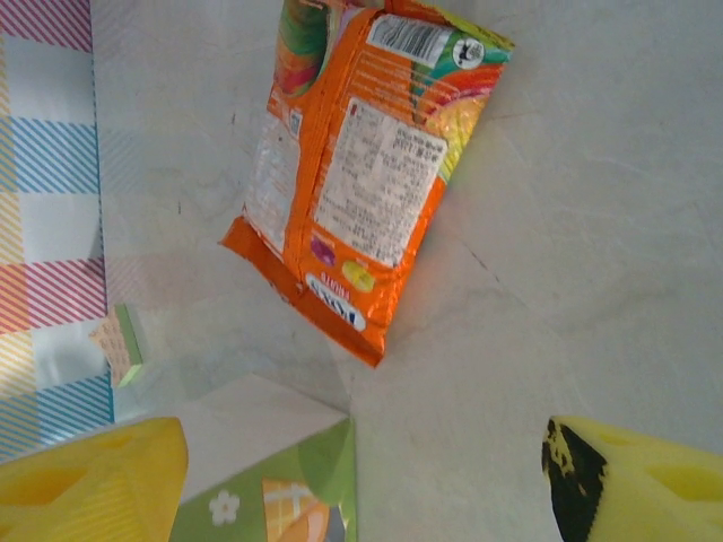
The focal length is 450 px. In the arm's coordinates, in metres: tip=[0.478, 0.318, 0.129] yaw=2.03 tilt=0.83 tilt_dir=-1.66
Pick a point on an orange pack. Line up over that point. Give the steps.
Orange pack: at (380, 90)
Going straight down, the gripper lands at: (552, 348)
Gap right in the picture ≈ -0.055 m
Gap up in the picture ≈ 0.102 m
Picture right, in the arm's axes = (cos(yaw), sin(yaw)) = (cos(2.03), sin(2.03)) = (-0.443, 0.896)
Picture up, in the arm's axes = (-sin(yaw), cos(yaw)) = (-0.896, -0.443)
Move = gap right × picture right + gap up × picture up = -0.055 × (-0.443, 0.896) + 0.102 × (-0.896, -0.443) = (-0.067, -0.094) m
New position = tip + move = (0.478, 0.318) + (-0.067, -0.094) = (0.411, 0.224) m
Length of the move = √((-0.067)² + (-0.094)²) = 0.115 m
Already lined up (within 0.02 m)? 0.115 ≥ 0.02, so no
